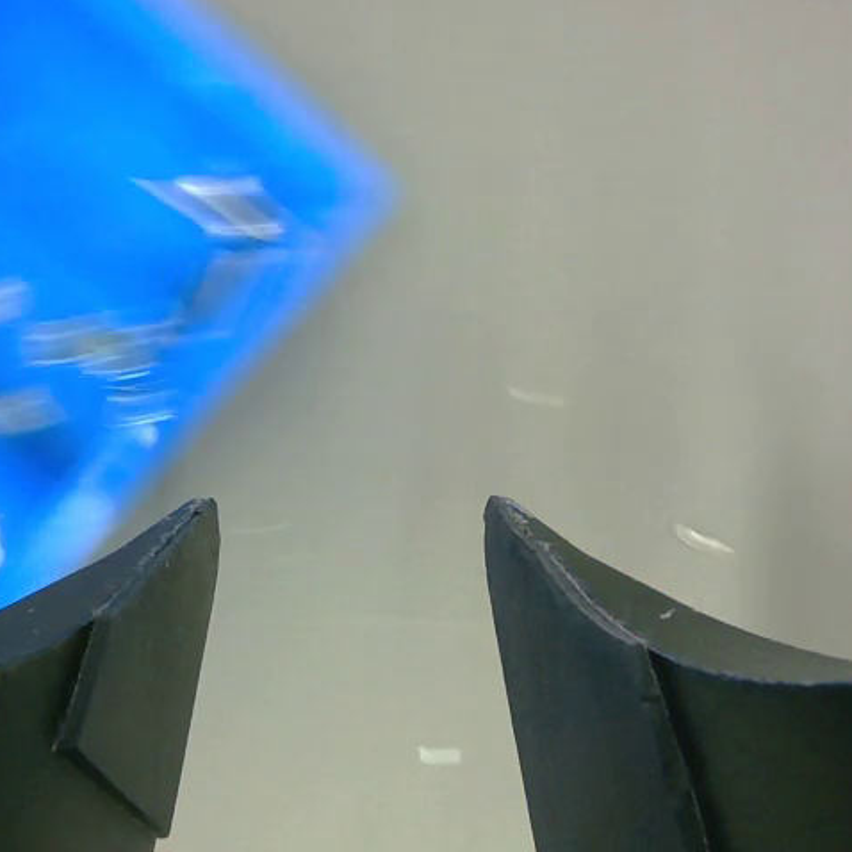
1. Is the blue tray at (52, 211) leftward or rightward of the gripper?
left
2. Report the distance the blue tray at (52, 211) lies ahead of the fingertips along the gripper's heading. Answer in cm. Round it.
20cm
